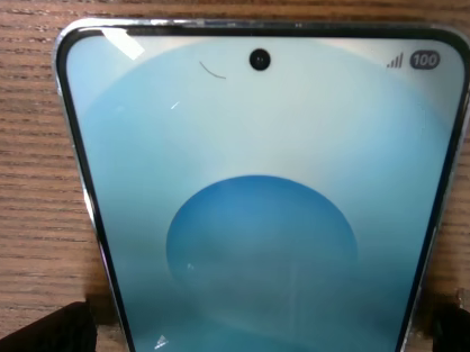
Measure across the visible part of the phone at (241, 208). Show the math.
Actual size ≈ 7.3 cm
Opposite edges: (87, 207), (440, 211)
Size in the image = √((440 - 87)² + (211 - 207)²) = 353 px
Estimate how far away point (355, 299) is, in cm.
8.6
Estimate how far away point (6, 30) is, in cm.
6.8
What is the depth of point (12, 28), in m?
0.067
